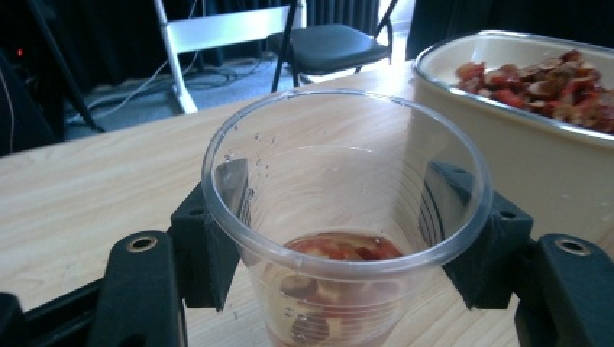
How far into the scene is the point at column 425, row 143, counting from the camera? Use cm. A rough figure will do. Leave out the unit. 10
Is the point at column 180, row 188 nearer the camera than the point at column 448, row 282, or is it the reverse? point at column 448, row 282
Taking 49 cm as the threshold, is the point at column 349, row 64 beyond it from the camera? yes
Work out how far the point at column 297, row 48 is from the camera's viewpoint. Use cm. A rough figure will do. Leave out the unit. 112
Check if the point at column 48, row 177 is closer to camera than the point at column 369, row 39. yes
